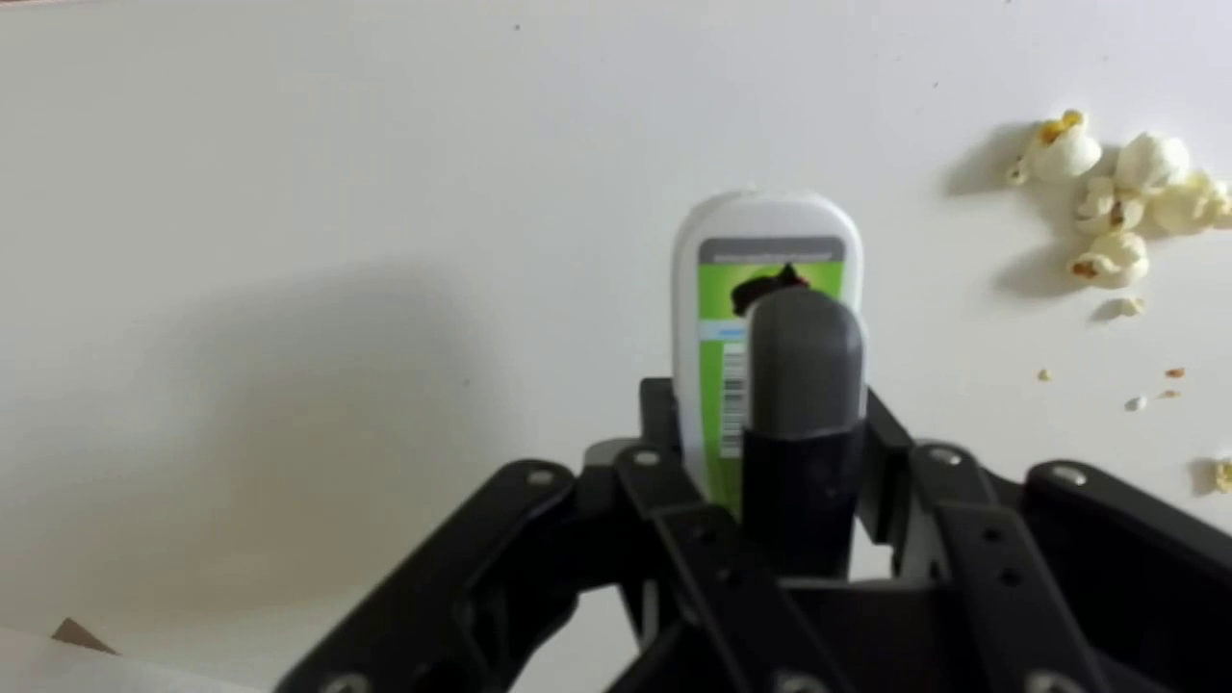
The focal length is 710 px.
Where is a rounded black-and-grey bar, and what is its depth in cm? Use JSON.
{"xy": [803, 375], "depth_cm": 12.1}
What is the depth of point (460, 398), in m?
0.231
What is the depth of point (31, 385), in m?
0.237
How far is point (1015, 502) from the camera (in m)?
0.119
